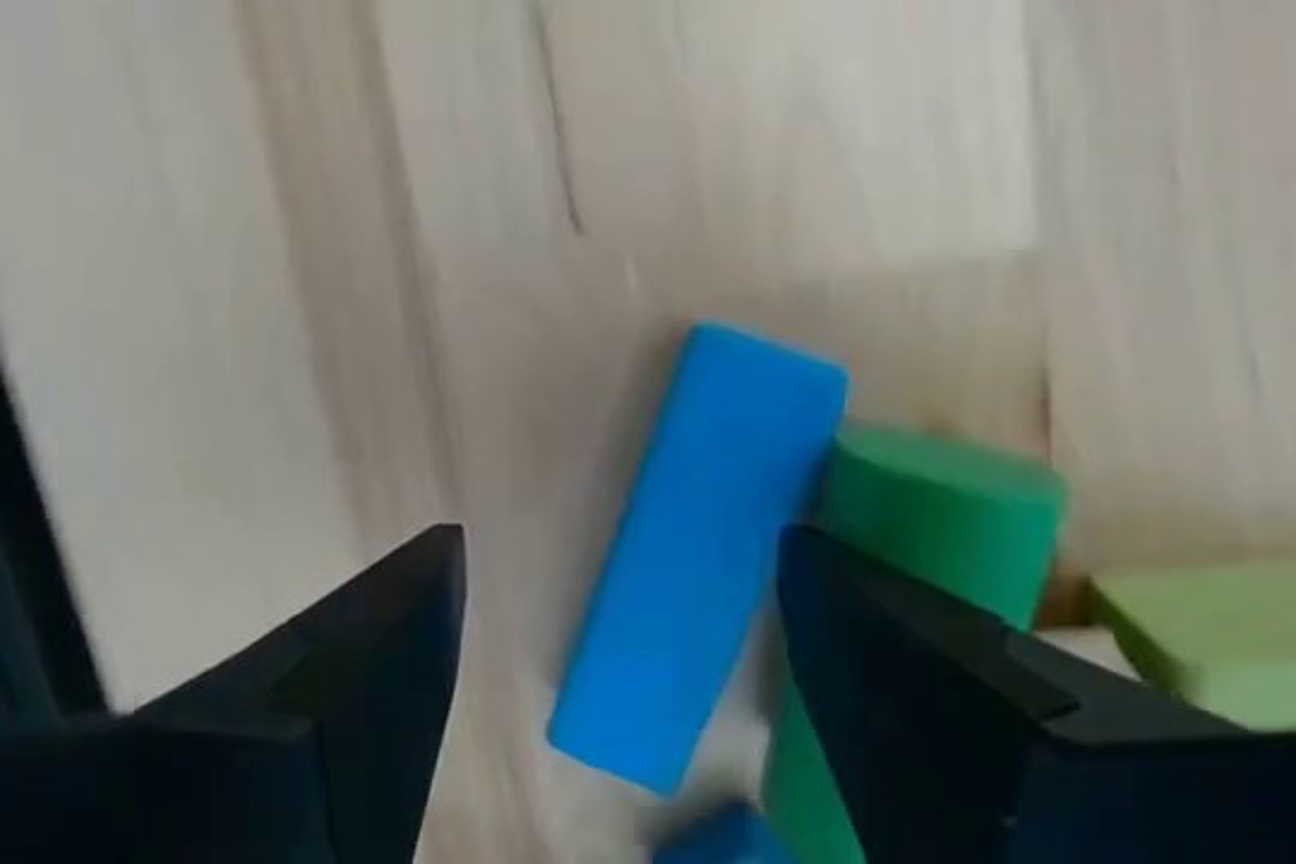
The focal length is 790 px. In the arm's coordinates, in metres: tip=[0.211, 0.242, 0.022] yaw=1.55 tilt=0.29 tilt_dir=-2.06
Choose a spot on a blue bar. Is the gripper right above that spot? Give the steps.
Blue bar: pixel (702, 565)
Where the gripper would land: (647, 536)
Offset right in the image ≈ 0.009 m
Offset up in the image ≈ -0.004 m
Image right, in the arm's axes = (cos(yaw), sin(yaw)) = (cos(1.55), sin(1.55)) = (0.021, 1.000)
Image up, in the arm's axes = (-sin(yaw), cos(yaw)) = (-1.000, 0.021)
Move = offset right × image right + offset up × image up = 0.009 × (0.021, 1.000) + (-0.004) × (-1.000, 0.021) = (0.004, 0.009) m
Target = tip + move = (0.211, 0.242) + (0.004, 0.009) = (0.215, 0.251) m
Length of the move = √(0.004² + 0.009²) = 0.010 m
Lined up (within 0.02 m)? 0.010 < 0.02, so yes
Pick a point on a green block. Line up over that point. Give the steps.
Green block: pixel (937, 550)
Where the gripper would land: (647, 536)
Offset right in the image ≈ 0.039 m
Offset up in the image ≈ 0.006 m
Image right, in the arm's axes = (cos(yaw), sin(yaw)) = (cos(1.55), sin(1.55)) = (0.021, 1.000)
Image up, in the arm's axes = (-sin(yaw), cos(yaw)) = (-1.000, 0.021)
Move = offset right × image right + offset up × image up = 0.039 × (0.021, 1.000) + 0.006 × (-1.000, 0.021) = (-0.005, 0.039) m
Target = tip + move = (0.211, 0.242) + (-0.005, 0.039) = (0.206, 0.281) m
Length of the move = √((-0.005)² + 0.039²) = 0.039 m
Already lined up (within 0.02 m)? 0.039 ≥ 0.02, so no
